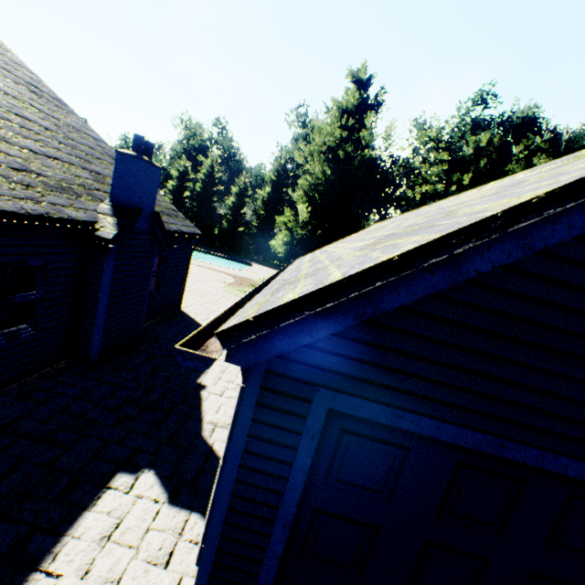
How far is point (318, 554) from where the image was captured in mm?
2963

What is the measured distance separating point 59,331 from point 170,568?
553 cm

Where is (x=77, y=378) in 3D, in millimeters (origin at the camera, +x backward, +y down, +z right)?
(-6574, 1941, -4838)

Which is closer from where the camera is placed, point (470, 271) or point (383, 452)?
point (470, 271)

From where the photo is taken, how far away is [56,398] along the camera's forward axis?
581 cm

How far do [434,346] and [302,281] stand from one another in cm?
128

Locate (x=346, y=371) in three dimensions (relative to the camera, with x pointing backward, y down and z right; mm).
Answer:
(-2590, 700, 482)

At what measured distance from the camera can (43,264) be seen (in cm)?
580

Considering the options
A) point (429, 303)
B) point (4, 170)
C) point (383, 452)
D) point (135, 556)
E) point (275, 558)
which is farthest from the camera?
point (4, 170)

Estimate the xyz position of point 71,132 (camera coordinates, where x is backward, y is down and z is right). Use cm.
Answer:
(-808, -441, -610)

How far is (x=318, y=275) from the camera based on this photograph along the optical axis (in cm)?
267

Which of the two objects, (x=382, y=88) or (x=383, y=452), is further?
(x=382, y=88)

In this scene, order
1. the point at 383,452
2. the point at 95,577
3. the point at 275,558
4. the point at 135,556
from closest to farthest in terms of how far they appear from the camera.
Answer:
the point at 383,452
the point at 275,558
the point at 95,577
the point at 135,556

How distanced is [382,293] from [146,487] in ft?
16.0

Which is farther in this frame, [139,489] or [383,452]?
[139,489]

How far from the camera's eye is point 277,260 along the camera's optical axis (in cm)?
4903

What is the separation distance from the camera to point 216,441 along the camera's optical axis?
583 centimetres

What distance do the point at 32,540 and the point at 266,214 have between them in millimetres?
44049

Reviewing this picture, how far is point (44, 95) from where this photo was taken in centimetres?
802

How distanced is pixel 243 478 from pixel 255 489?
0.52 ft

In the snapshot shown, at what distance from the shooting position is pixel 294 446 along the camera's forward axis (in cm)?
273

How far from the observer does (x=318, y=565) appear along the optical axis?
117 inches

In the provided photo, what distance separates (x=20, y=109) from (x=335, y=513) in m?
9.89
